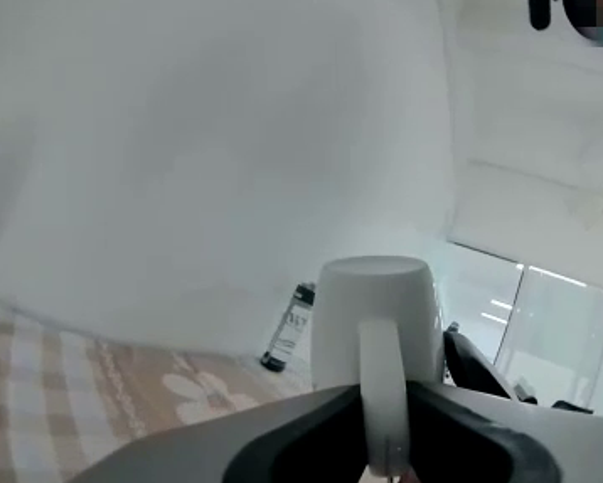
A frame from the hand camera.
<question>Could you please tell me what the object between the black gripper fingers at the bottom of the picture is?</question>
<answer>It is a white cup with a handle, turned upside down.</answer>
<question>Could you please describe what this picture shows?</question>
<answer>A gripper's camera view shows a white cup held upside down by its handle above a patterned tablecloth, with a small labelled tube or bottle against a pale wall behind it.</answer>
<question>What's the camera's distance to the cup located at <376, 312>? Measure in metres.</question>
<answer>0.098 m</answer>
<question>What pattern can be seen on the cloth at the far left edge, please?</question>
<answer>Beige and white checks</answer>
